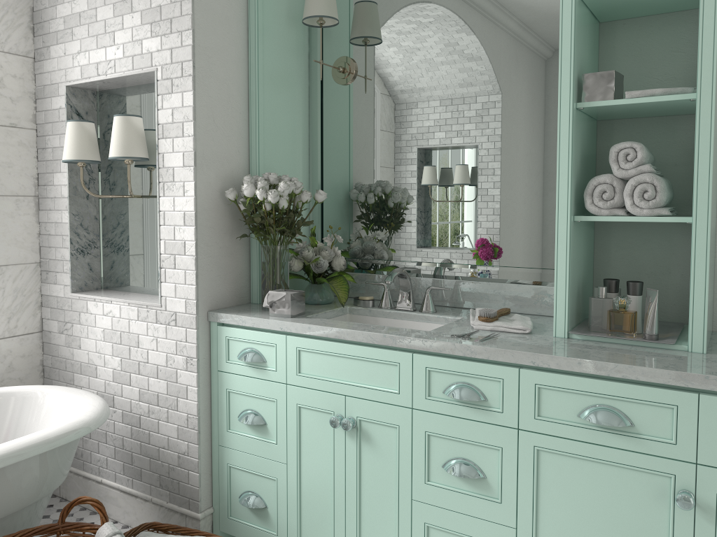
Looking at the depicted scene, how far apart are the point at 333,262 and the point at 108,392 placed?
4.39ft

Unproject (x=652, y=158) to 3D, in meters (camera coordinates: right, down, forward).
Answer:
(1.09, -0.31, 2.30)

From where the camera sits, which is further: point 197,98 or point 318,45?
point 318,45

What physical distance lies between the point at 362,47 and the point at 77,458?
2.66 meters

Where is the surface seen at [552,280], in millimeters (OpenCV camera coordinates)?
(851, 169, 2728)

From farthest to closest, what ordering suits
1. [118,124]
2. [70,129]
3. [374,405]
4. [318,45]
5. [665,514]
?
[318,45] > [70,129] > [118,124] > [374,405] > [665,514]

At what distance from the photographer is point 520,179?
2.79m

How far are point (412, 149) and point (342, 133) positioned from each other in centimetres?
43

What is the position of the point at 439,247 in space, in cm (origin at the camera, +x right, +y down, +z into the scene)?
(39, 3, 302)

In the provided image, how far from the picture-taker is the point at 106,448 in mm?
3199

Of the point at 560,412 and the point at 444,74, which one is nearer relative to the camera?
the point at 560,412

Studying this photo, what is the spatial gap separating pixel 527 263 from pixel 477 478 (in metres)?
1.01

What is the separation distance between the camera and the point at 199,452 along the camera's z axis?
2.85 m

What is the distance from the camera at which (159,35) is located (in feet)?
9.33

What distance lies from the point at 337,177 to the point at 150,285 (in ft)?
3.70

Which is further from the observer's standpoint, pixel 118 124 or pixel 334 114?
pixel 334 114

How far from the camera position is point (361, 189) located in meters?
3.24

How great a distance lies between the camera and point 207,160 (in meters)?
2.83

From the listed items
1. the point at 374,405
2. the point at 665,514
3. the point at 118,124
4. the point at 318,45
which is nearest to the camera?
the point at 665,514

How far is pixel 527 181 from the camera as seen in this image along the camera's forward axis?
278 cm

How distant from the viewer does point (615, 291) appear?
2.34 metres

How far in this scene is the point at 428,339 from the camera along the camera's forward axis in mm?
2274

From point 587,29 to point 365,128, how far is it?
3.91 ft
